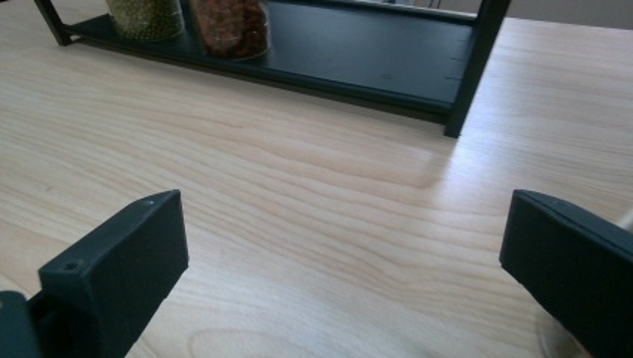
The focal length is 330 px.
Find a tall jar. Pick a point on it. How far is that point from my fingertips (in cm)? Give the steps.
Where the fingertips would meet: at (341, 203), depth ≈ 11.2 cm
Tall jar: at (232, 20), depth ≈ 26.3 cm
Ahead = object depth - fingertip depth = 26.3 - 11.2 = 15.1 cm
Right of the fingertips ≈ -7.7 cm
Down from the fingertips ≈ -13.9 cm
Distance = sqrt(ahead^2 + right^2 + down^2) = sqrt(15.1^2 + (-7.7)^2 + (-13.9)^2) = 21.9 cm
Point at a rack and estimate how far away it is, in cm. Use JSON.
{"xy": [391, 58], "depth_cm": 27.9}
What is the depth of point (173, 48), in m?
0.30
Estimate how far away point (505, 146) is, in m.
0.21
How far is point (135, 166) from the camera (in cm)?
19.4
